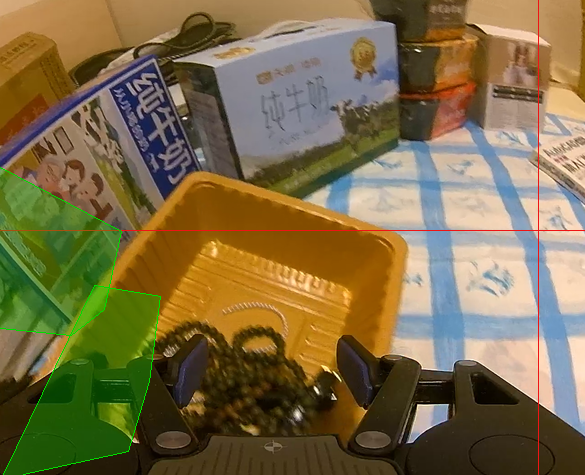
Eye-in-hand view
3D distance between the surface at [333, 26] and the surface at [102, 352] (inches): 17.3
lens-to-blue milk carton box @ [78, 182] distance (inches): 10.4
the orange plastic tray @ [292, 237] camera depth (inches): 12.3
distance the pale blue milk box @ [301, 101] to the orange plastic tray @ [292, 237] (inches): 6.3
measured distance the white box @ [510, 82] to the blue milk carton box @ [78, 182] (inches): 25.0
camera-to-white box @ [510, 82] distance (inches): 17.7
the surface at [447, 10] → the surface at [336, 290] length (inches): 17.2
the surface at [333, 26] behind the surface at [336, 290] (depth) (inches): 2.3
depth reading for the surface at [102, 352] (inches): 8.5
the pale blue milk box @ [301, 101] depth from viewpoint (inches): 14.2
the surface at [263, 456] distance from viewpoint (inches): 2.0
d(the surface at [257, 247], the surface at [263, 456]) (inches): 11.1
